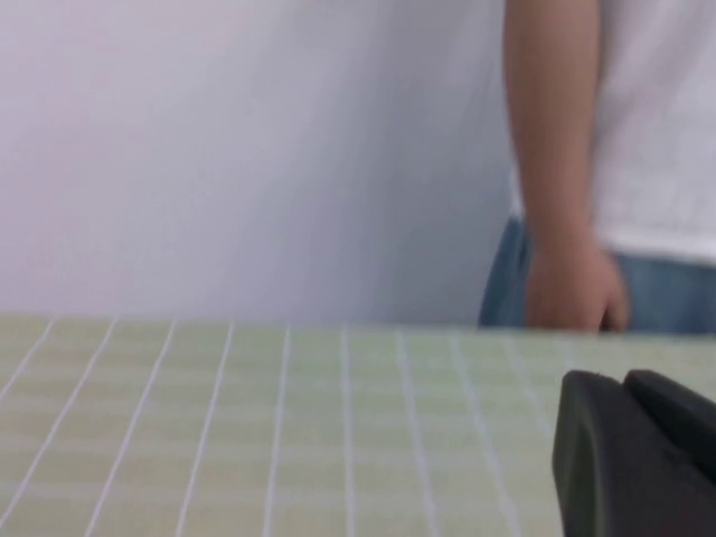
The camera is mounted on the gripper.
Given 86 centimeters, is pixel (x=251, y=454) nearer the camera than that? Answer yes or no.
Yes
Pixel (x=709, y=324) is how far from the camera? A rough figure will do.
69 centimeters
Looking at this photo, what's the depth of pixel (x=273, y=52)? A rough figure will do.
76 centimeters
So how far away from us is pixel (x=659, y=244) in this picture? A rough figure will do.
66 centimeters
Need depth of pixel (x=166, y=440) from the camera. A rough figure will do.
46 centimeters
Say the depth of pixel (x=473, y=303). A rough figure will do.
91 centimeters
